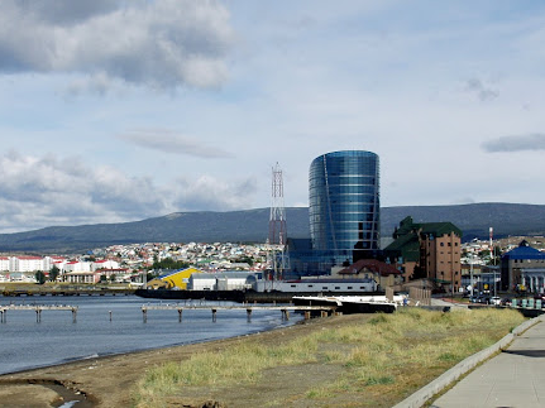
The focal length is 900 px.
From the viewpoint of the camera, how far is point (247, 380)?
107 ft

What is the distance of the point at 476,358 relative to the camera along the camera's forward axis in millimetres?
32392

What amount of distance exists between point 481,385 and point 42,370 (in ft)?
95.3

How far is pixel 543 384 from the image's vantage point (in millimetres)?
25348

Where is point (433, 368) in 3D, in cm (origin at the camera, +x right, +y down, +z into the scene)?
(575, 589, 3246)

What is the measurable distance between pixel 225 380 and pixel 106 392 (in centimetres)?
539

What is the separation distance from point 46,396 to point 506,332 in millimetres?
28709

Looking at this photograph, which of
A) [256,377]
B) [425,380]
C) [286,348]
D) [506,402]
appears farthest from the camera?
[286,348]

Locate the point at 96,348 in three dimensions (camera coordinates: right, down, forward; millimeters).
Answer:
(-13323, 10929, 68311)

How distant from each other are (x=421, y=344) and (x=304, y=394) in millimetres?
21215

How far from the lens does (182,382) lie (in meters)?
32.2

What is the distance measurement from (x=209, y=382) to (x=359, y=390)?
7.21 m

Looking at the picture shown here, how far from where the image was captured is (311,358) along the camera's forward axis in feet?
134

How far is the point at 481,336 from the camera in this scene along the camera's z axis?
46.2 meters

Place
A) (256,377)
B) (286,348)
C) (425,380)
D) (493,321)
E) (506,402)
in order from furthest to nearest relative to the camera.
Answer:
(493,321) > (286,348) > (256,377) > (425,380) > (506,402)

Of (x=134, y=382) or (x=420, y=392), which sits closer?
(x=420, y=392)

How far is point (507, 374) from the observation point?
2813cm

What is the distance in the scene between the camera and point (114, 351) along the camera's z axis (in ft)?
210

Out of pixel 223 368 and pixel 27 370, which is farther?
pixel 27 370

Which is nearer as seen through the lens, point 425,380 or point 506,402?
point 506,402

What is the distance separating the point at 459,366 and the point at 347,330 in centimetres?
2908

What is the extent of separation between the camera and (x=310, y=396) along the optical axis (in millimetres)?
26238

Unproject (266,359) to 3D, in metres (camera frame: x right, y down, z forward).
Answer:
(-0.28, 6.78, 39.37)
